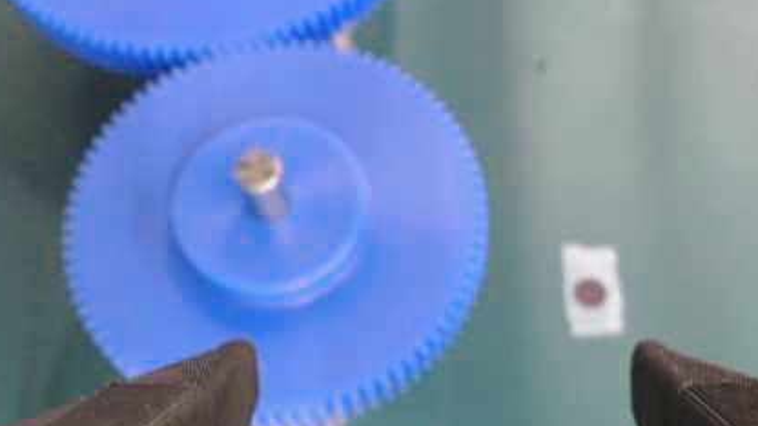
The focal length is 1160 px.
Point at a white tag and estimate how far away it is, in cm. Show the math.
Position in the image: (594, 299)
Edges: (563, 290), (620, 290)
Apparent size = 620 − 563 = 57 px
True size ≈ 1.9 cm
Depth = focal length × true size / apparent size = 1160 × 1.9 / 57 = 38.7 cm
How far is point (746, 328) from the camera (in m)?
0.379
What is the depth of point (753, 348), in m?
0.377
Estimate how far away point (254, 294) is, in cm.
31.9
